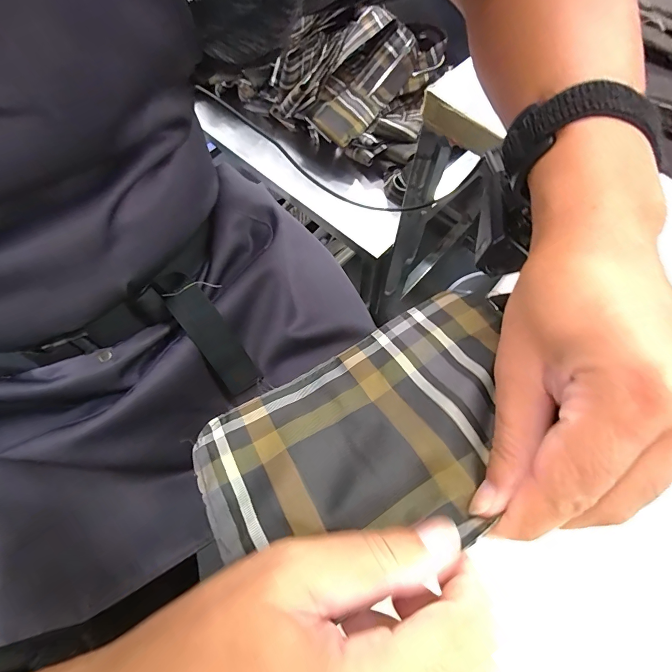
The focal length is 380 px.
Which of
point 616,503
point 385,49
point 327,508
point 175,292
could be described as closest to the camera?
point 616,503

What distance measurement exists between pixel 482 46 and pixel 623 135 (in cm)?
12.9

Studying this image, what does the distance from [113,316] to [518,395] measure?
31.6cm

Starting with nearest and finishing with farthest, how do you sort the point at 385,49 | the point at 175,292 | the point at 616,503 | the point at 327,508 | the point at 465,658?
the point at 465,658 → the point at 616,503 → the point at 327,508 → the point at 175,292 → the point at 385,49

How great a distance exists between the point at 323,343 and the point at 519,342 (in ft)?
0.689

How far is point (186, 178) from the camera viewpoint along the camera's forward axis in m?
0.338

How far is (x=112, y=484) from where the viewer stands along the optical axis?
347 mm

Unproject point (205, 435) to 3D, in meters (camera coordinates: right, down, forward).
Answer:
(-0.073, 0.055, 0.211)

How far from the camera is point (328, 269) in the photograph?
16.22 inches

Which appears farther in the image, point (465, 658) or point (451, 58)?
point (451, 58)

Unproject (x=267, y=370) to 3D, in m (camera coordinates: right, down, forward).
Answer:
(-0.065, 0.032, 0.359)

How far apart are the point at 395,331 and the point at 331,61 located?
60.4cm

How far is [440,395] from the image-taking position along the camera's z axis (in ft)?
0.664

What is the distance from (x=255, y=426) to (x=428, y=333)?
114 mm

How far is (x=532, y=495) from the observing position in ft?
0.461

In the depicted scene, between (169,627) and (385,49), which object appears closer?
(169,627)

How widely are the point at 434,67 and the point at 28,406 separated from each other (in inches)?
31.90

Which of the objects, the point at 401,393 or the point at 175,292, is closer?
the point at 401,393

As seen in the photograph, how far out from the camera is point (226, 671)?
0.101 meters

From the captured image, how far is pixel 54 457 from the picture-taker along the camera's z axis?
12.52 inches

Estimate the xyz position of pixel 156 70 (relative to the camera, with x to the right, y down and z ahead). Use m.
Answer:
(-0.113, -0.167, 0.238)

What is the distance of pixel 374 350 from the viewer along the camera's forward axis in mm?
234

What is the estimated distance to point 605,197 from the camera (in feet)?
0.522
